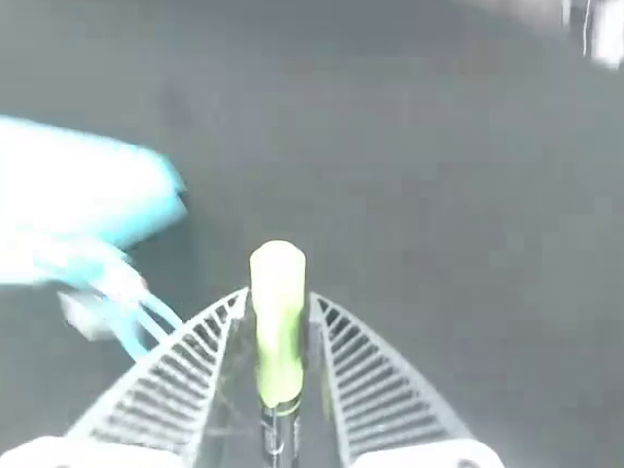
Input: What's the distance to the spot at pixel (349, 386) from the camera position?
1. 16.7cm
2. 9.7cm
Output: 2. 9.7cm
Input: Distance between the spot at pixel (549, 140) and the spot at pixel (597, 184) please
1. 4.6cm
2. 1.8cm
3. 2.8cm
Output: 1. 4.6cm
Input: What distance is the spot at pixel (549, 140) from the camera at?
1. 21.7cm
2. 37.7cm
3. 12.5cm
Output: 2. 37.7cm
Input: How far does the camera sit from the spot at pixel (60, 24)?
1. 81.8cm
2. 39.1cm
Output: 2. 39.1cm
